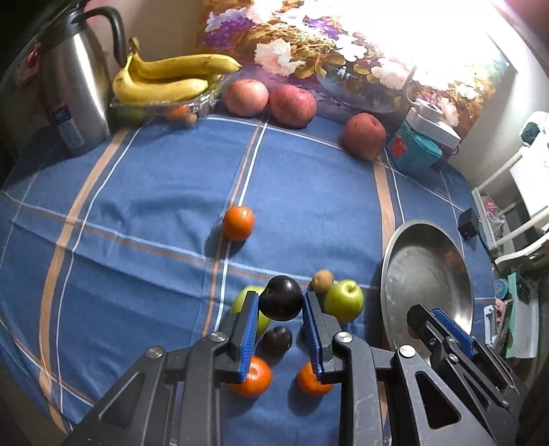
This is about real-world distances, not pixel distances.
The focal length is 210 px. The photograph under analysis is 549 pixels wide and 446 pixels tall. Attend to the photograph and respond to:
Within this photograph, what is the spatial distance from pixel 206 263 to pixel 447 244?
363 millimetres

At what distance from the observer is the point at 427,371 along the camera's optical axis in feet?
0.17

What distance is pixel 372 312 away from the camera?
0.730 ft

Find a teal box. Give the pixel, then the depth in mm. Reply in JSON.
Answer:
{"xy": [417, 149], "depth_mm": 287}

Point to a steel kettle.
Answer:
(74, 93)

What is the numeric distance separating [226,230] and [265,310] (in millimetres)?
107

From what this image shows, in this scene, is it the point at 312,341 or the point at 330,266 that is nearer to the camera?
the point at 312,341

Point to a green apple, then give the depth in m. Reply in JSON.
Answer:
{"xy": [345, 300], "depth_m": 0.180}

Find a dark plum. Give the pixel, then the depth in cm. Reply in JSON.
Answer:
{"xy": [281, 304], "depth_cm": 11.5}

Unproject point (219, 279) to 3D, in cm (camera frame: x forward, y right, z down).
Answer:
(20.2, -5.8, 3.8)

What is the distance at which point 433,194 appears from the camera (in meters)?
0.35

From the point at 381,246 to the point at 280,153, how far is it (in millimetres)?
191

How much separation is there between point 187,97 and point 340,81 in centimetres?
26.0

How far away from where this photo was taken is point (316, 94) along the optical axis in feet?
1.03

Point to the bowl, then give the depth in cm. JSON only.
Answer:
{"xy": [412, 240], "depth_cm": 26.9}

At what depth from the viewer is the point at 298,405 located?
0.552ft

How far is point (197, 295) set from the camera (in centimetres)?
19.2

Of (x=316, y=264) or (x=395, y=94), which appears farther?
(x=395, y=94)

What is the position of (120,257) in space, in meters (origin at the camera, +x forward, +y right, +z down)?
(0.184, -0.173, 0.018)

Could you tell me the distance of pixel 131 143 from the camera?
0.24 m

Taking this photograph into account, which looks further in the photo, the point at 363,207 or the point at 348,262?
the point at 363,207

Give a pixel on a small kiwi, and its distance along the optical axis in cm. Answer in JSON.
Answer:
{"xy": [323, 280], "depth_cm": 20.8}

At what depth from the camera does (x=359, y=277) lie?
0.24 m
